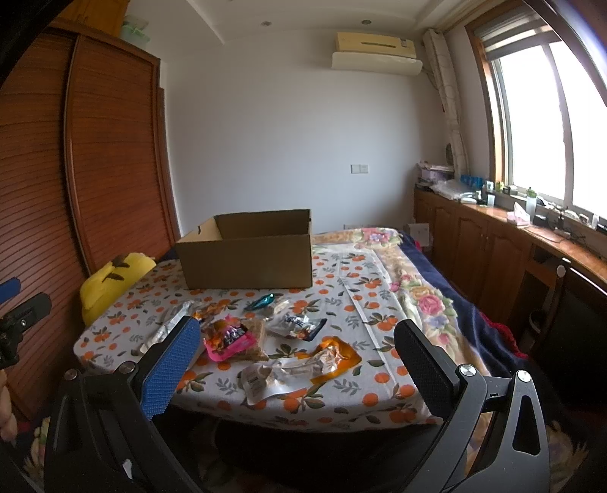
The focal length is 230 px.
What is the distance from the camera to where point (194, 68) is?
1698 millimetres

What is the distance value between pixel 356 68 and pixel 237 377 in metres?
2.458

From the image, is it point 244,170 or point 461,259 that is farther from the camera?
point 244,170

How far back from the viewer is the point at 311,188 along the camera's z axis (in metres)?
2.191

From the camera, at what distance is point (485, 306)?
3.629ft

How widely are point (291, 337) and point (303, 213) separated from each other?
0.391 m

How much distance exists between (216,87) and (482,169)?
2.569 m

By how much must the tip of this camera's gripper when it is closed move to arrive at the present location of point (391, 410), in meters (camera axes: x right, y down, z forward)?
(0.120, 0.168, 0.102)

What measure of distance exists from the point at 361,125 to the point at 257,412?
90.57 inches

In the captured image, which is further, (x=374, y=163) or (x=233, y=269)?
(x=374, y=163)

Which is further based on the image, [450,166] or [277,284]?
[450,166]

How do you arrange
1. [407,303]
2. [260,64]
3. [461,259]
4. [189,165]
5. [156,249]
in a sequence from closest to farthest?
1. [407,303]
2. [156,249]
3. [461,259]
4. [260,64]
5. [189,165]

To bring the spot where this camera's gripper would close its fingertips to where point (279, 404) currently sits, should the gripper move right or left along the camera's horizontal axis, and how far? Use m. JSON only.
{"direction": "left", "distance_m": 0.023}

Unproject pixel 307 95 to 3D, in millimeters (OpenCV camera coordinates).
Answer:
(98, -1462, 1846)

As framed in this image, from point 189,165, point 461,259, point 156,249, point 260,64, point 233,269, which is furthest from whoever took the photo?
point 189,165

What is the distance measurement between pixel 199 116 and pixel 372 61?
1.751m

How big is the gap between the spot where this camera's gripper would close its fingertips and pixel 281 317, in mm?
295

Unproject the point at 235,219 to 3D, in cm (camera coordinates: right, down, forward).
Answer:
(-18.8, -9.6, 68.9)

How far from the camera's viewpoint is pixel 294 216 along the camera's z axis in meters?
0.672

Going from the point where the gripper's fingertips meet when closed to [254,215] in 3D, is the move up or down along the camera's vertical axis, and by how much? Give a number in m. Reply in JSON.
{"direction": "up", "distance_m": 0.141}

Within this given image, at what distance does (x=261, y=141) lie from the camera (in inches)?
79.84

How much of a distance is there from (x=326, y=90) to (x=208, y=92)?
1.175 metres

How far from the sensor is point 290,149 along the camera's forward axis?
2.057 meters

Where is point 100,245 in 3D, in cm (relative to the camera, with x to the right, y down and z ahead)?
(-85.5, -2.5, 75.0)

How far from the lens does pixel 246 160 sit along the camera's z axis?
2.099m

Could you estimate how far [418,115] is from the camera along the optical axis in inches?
72.74

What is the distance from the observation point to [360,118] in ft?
6.276
